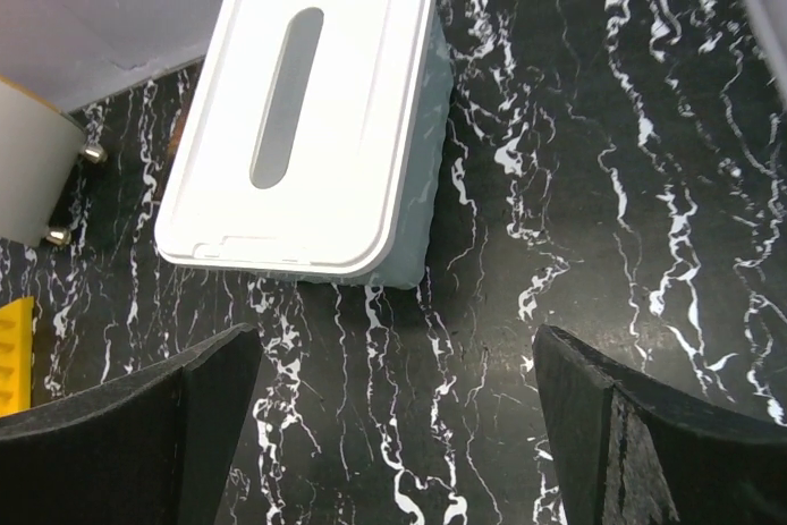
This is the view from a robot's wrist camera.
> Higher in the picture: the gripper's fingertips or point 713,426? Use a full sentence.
In the picture, the gripper's fingertips appear higher than point 713,426.
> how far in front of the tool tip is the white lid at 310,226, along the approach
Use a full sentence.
Along the gripper's pointing direction, the white lid at 310,226 lies ahead of the fingertips by 17.4 cm.
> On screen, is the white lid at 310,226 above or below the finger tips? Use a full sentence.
The white lid at 310,226 appears above the finger tips in the 2D image.
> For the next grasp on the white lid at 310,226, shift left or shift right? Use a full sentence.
To bring the tool in line with the white lid at 310,226, nudge it left.
